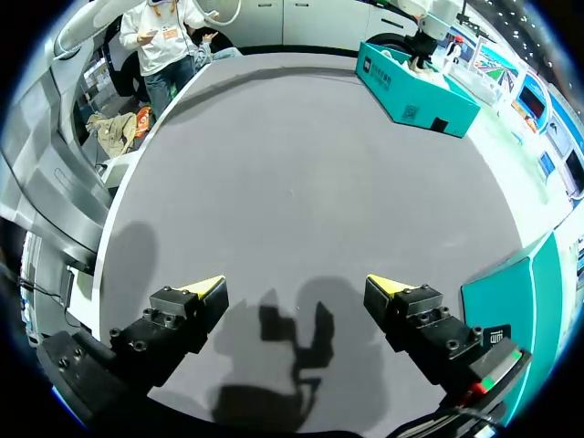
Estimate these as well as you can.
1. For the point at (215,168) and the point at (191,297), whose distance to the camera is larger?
The point at (215,168) is further away.
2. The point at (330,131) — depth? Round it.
The point at (330,131) sits about 0.37 metres away.
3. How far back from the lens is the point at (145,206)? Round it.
It's roughly 0.27 metres from the lens.
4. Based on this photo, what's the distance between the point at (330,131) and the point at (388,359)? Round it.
Approximately 0.40 metres.
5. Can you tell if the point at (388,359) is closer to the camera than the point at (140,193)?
Yes.
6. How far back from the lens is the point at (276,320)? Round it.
Depth: 0.20 metres.
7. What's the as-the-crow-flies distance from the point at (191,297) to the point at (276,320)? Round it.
Best guess: 0.16 metres.
